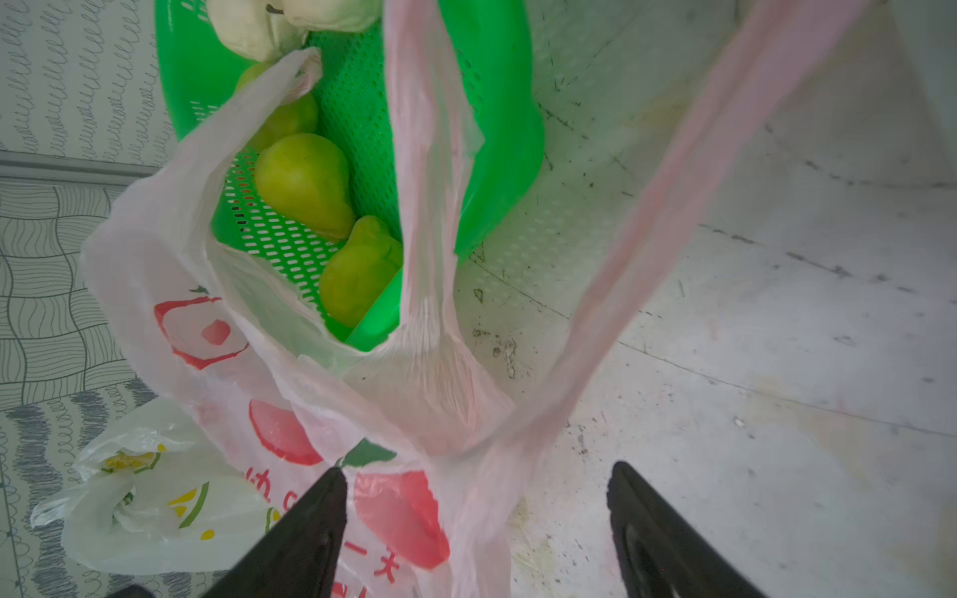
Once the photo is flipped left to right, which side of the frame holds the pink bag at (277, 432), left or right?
right
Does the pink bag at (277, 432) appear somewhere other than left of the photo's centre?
no
